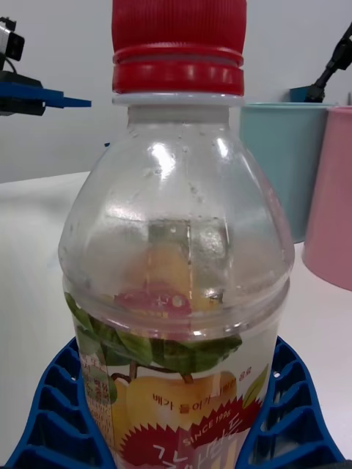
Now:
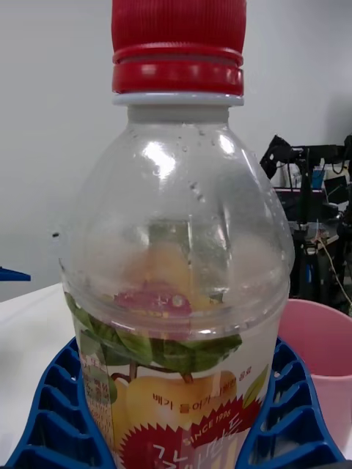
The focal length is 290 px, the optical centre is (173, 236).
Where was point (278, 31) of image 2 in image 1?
out of view
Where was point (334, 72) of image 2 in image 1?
out of view
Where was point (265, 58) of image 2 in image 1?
out of view
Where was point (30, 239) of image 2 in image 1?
[83, 143]
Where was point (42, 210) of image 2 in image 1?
[96, 115]
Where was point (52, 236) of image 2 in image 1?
[104, 144]
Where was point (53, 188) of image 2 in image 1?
[107, 92]
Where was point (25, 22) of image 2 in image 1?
out of view
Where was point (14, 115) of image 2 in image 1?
[73, 2]
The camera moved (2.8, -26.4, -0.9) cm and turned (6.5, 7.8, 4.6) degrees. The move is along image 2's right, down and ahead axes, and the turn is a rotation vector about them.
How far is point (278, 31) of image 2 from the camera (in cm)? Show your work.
Match in image 1: out of view, so can't triangulate
Estimated depth ≈ 198.6 cm
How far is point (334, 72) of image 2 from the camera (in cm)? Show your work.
Match in image 1: out of view, so can't triangulate
Estimated depth ≈ 250.0 cm
